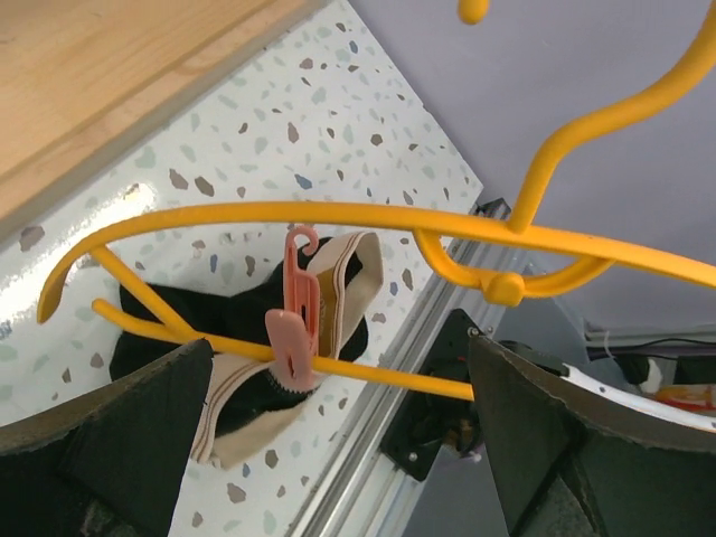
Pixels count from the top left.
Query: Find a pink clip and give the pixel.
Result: (x=293, y=327)
